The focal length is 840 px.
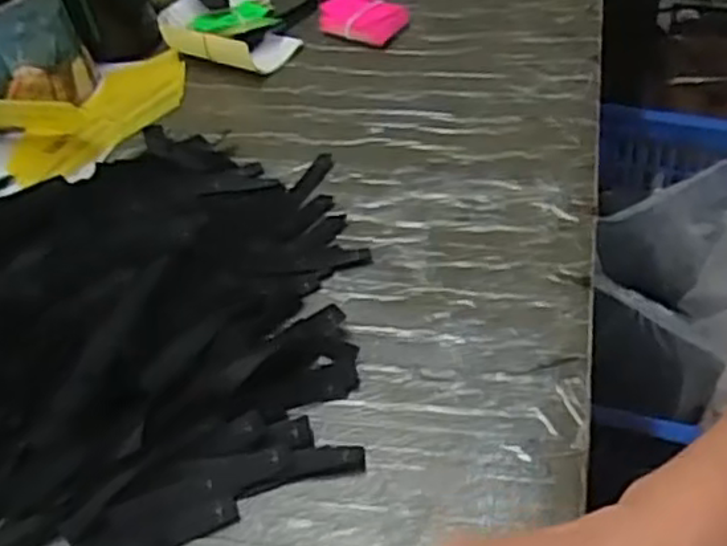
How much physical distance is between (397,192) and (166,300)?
0.177m

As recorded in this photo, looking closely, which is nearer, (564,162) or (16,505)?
(16,505)

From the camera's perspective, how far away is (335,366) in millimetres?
485

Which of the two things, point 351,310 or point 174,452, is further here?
point 351,310

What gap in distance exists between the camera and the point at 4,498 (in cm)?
44.8

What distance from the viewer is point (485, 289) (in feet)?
1.684

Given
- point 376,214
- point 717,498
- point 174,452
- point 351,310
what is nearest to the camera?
point 717,498

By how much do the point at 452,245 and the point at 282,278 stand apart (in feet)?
0.365

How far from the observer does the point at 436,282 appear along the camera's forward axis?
52.3 cm

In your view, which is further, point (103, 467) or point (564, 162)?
point (564, 162)

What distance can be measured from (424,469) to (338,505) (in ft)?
0.154

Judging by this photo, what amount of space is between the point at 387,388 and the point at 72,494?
6.70 inches

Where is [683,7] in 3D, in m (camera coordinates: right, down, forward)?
(0.476, -0.394, 1.196)

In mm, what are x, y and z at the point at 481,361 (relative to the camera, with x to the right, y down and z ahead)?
(68, 50, 477)

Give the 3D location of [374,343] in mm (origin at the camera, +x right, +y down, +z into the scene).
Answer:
(7, 41, 495)

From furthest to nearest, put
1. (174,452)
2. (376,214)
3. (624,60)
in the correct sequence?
(624,60)
(376,214)
(174,452)

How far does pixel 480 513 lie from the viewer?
0.414 m

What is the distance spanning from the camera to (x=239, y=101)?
0.684 meters

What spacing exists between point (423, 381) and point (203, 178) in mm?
234

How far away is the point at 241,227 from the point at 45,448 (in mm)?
183

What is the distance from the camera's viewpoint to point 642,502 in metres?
0.328

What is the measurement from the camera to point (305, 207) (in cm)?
58.8

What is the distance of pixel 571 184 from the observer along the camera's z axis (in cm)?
56.6
